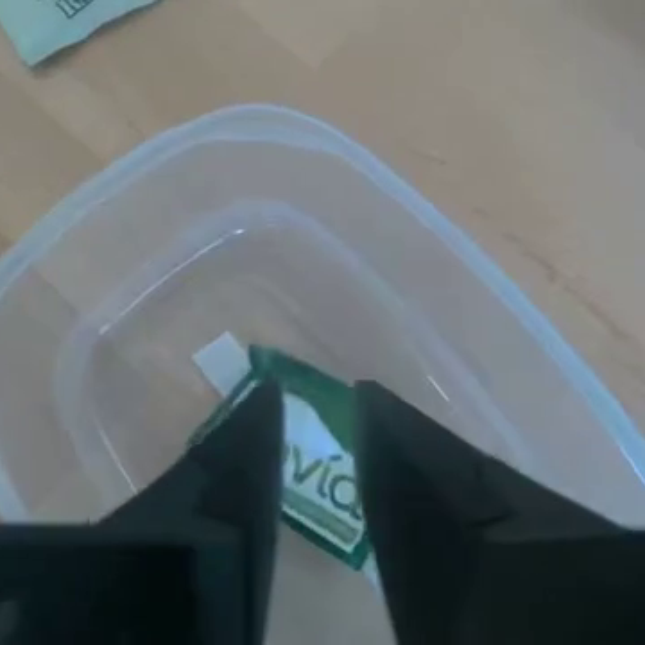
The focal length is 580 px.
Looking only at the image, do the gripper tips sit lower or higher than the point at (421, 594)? higher
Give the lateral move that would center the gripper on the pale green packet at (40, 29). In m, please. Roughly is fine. left 0.07 m
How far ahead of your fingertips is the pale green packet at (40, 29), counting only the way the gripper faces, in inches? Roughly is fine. around 4 in
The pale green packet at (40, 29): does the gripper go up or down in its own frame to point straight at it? up
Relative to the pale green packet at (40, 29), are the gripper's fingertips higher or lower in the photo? lower
